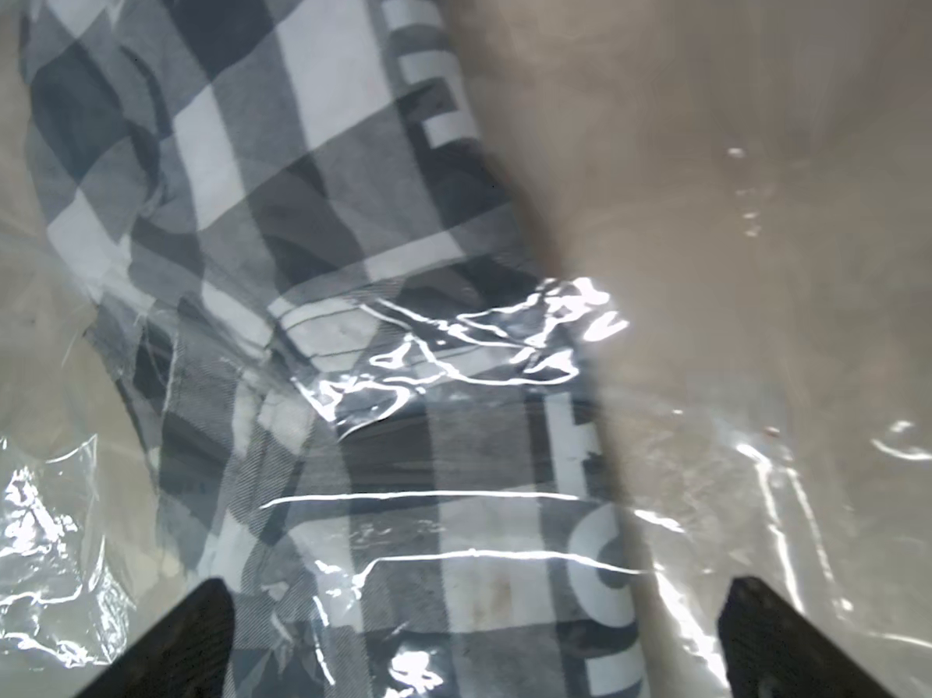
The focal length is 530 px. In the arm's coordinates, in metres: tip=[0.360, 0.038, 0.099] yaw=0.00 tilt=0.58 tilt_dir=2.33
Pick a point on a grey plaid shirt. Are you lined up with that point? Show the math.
Grey plaid shirt: at (338, 337)
Spot straight below the gripper: (588, 475)
Gap right in the image ≈ -0.090 m
Gap up in the image ≈ 0.040 m
Image right, in the arm's axes = (cos(yaw), sin(yaw)) = (cos(0.00), sin(0.00)) = (1.000, 0.000)
Image up, in the arm's axes = (-sin(yaw), cos(yaw)) = (0.000, 1.000)
Move = gap right * image right + gap up * image up = -0.090 * (1.000, 0.000) + 0.040 * (0.000, 1.000) = (-0.090, 0.040) m
Goal = tip + move = (0.360, 0.038) + (-0.090, 0.040) = (0.270, 0.078) m
Distance to move = sqrt((-0.090)^2 + 0.040^2) = 0.098 m
Lined up (within 0.02 m)? 0.098 >= 0.02, so no
